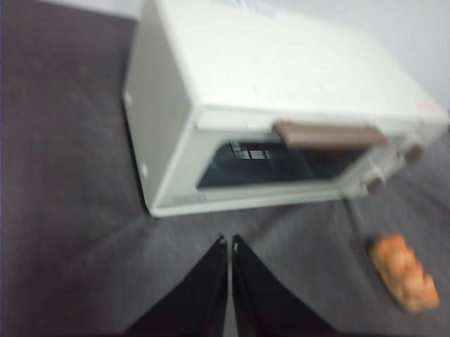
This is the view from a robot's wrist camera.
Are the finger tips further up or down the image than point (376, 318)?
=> Up.
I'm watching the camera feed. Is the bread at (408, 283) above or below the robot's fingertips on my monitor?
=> Below.
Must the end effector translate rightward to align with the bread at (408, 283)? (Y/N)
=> Y.
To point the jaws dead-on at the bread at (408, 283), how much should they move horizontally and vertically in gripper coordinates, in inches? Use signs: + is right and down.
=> 9.5, 9.0
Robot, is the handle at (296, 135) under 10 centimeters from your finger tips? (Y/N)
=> N.
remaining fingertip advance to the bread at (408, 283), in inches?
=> 9.4
